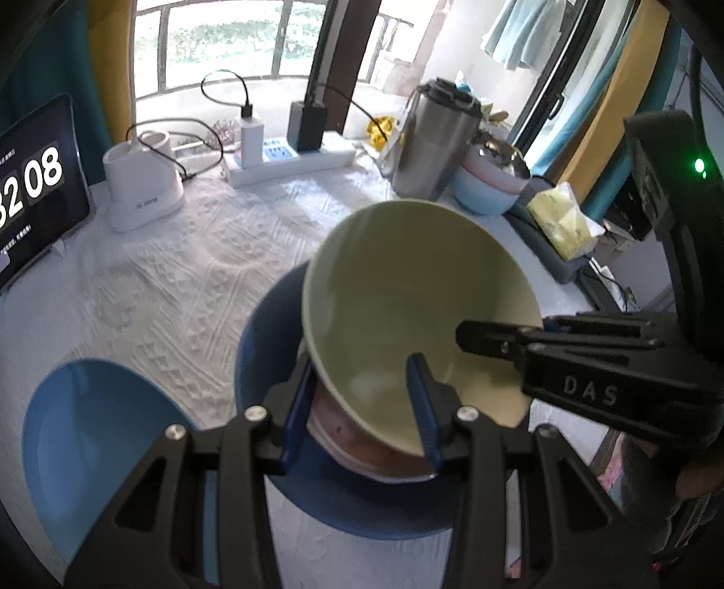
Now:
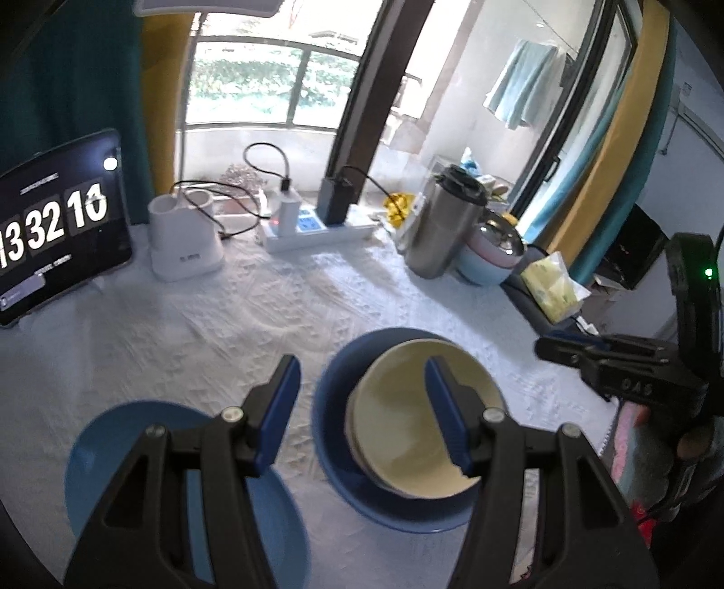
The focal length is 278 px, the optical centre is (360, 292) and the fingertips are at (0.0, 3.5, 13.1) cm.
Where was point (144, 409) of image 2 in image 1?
[86, 370]
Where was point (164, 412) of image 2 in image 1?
[108, 373]
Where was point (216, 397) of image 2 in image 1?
[163, 350]
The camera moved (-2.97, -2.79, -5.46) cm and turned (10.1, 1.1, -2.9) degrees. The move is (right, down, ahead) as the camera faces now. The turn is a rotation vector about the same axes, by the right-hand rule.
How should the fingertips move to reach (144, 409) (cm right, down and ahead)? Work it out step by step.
Same point in image 1: (86, 370)
Lens distortion: too large to triangulate
Depth: about 14.5 cm
Right of the camera: about -16.0 cm
Down from the camera: about 8.7 cm
From the fingertips = (right, down, depth) - fingertips = (-16.0, 8.7, 14.5) - (0.0, 3.5, 13.1) = (-16.0, 5.2, 1.4) cm
Would closing now pinch that exact spot? no
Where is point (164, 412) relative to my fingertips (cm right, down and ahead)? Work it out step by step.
Same point in image 1: (108, 373)
Lens distortion: too large to triangulate
Depth: about 15.3 cm
Right of the camera: about -14.4 cm
Down from the camera: about 8.9 cm
From the fingertips = (right, down, depth) - fingertips = (-14.4, 8.9, 15.3) - (0.0, 3.5, 13.1) = (-14.4, 5.4, 2.2) cm
Would closing now pinch that exact spot? no
